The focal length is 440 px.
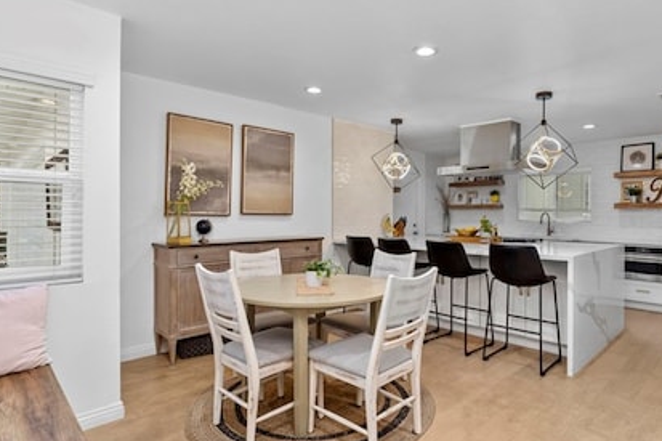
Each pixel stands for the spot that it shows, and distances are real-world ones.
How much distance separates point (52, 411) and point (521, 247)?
2860 mm

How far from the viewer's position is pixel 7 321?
2130 millimetres

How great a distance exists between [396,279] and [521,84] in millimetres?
2471

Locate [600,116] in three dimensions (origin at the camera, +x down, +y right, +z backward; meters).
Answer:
(-1.17, 3.02, -4.56)

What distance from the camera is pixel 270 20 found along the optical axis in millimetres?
2616

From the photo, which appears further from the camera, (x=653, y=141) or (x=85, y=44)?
(x=653, y=141)

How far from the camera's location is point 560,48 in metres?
2.82

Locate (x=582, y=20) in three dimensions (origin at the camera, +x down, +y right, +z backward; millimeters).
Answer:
(-1175, 1480, -2384)

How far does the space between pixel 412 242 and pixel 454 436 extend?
235 cm

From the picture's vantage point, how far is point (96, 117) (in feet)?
8.57

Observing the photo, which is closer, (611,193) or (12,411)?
(12,411)

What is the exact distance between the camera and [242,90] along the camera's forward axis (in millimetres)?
4189

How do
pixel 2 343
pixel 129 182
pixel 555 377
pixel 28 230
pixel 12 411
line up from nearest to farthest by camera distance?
1. pixel 12 411
2. pixel 2 343
3. pixel 28 230
4. pixel 555 377
5. pixel 129 182

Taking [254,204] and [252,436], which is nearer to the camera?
[252,436]

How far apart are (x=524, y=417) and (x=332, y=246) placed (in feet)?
10.2

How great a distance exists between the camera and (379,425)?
2528 mm

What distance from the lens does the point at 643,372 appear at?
3.19 m

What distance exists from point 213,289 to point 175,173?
196 cm

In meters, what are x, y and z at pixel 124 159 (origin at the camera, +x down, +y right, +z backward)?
(-0.51, -1.70, -3.80)

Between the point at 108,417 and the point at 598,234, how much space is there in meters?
6.24

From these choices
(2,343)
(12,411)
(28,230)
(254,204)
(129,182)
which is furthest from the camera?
(254,204)

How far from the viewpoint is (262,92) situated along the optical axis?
4222 millimetres

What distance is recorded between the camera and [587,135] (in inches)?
222
